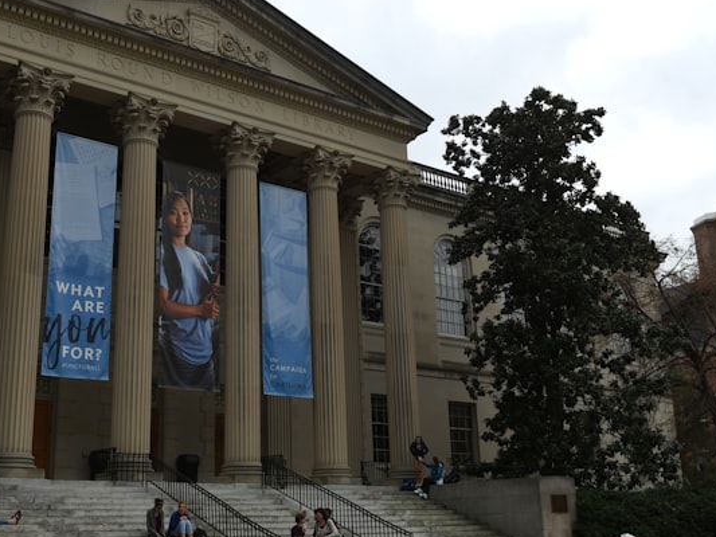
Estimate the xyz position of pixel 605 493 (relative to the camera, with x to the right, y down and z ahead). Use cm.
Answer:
(591, 540, 2355)

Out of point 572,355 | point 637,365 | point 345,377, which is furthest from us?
point 637,365

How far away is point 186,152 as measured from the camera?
2844 centimetres

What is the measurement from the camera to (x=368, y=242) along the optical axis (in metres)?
34.4

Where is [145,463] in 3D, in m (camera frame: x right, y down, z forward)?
(-4.74, 4.36, 21.07)

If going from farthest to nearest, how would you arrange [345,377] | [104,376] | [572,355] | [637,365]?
[637,365], [345,377], [572,355], [104,376]

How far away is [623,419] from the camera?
2465cm

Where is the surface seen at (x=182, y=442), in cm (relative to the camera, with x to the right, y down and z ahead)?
(-505, 498, 2712)

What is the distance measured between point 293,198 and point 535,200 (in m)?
6.64

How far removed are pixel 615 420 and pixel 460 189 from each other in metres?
15.3

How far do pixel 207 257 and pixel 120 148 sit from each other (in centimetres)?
423

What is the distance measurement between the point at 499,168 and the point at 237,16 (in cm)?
854

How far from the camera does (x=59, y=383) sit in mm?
24934

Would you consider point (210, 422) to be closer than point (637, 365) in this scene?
Yes

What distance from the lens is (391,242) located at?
2845 cm

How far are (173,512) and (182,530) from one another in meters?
1.13

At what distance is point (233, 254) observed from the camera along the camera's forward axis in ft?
81.4

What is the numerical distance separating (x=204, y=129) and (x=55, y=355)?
8.25 metres

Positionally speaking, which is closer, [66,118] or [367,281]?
[66,118]

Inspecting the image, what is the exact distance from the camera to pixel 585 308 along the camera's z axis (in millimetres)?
25243

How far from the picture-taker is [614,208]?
26.3 metres

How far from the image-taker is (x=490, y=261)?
87.6 ft

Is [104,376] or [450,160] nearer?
[104,376]
